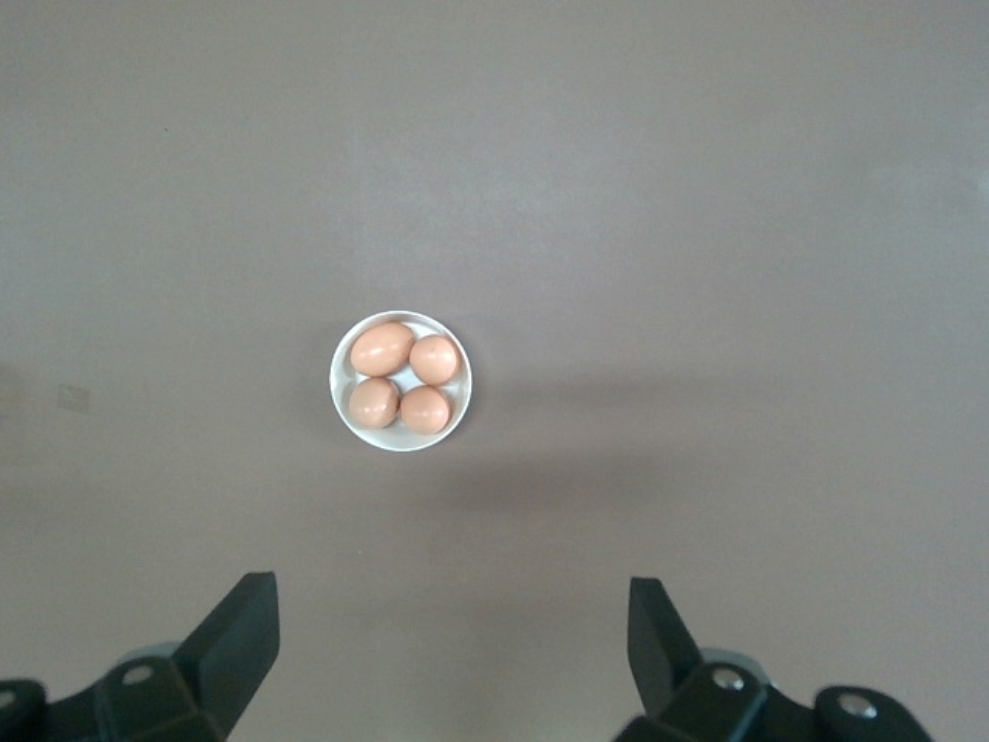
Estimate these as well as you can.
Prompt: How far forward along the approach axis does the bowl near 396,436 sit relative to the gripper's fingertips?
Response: about 34.8 cm

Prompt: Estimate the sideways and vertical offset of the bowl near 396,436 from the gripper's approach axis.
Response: left 7.3 cm and down 3.5 cm

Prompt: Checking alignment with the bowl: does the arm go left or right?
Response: left

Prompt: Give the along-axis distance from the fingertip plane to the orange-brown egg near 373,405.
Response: about 33.8 cm

